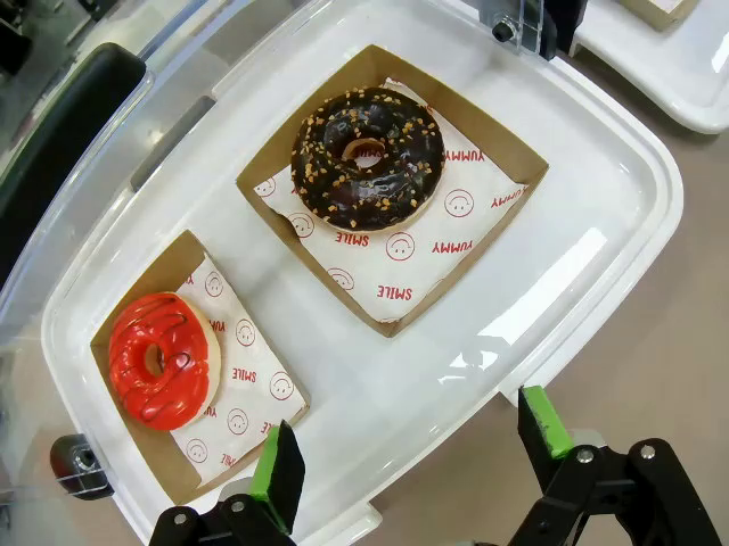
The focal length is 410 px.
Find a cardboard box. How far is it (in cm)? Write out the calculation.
Location: (373, 65)
Endpoints: (309, 269), (464, 99)
Span in the image = √((464 − 309)² + (269 − 99)²) = 230 px
Actual span ≈ 13.9 cm
Distance = focal length × actual span / span in the image = 410 × 13.9 / 230 = 24.8 cm
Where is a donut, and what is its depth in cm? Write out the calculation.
Location: (378, 120)
Endpoints: (292, 159), (443, 159)
Span in the image = 443 − 292 = 151 px
Actual span ≈ 8.8 cm
Distance = focal length × actual span / span in the image = 410 × 8.8 / 151 = 23.9 cm
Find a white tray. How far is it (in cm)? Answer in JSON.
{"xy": [530, 304], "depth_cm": 22.4}
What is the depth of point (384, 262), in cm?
24.4
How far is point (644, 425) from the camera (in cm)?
20.2
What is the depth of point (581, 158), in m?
0.223
